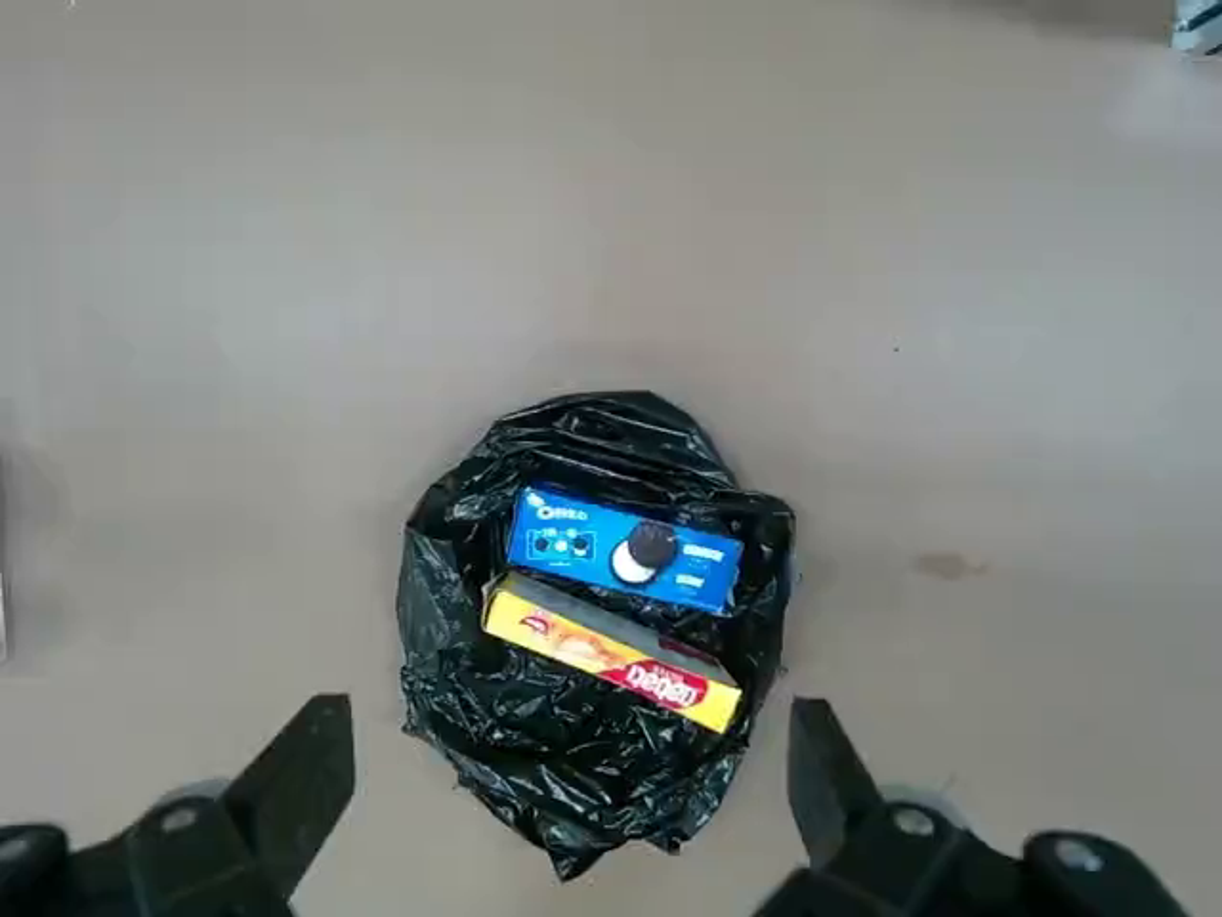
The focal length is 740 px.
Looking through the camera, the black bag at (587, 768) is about 636 mm away.
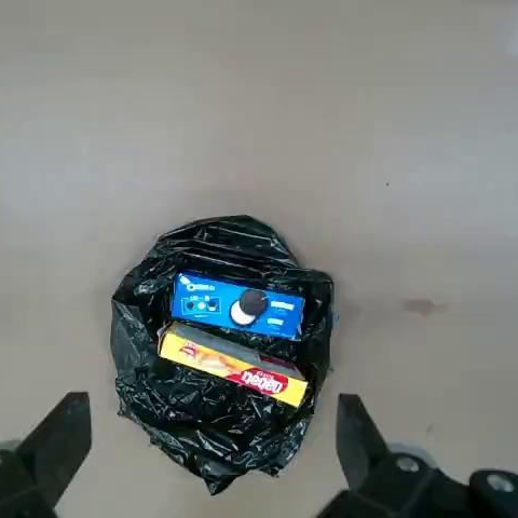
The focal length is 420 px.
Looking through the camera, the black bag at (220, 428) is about 636 mm away.
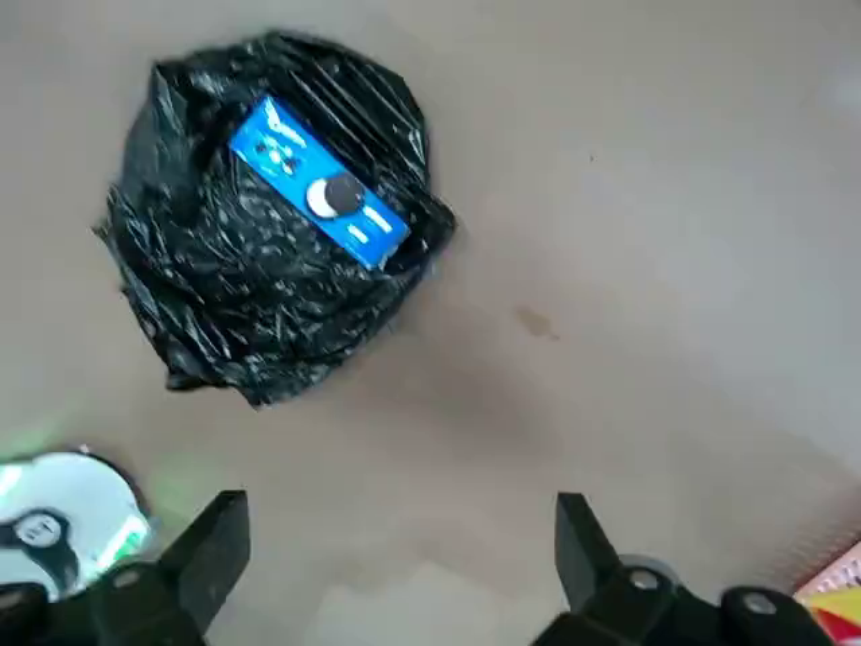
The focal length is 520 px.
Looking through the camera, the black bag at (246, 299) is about 591 mm away.
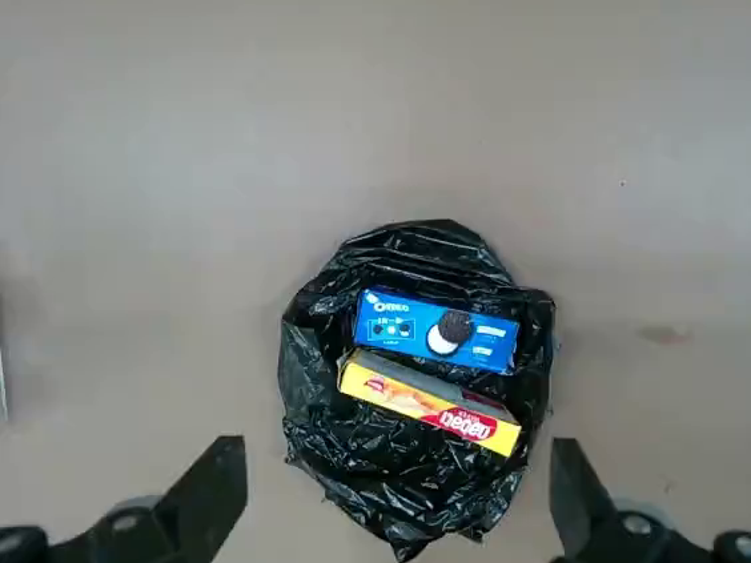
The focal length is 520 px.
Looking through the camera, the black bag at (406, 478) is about 637 mm away.
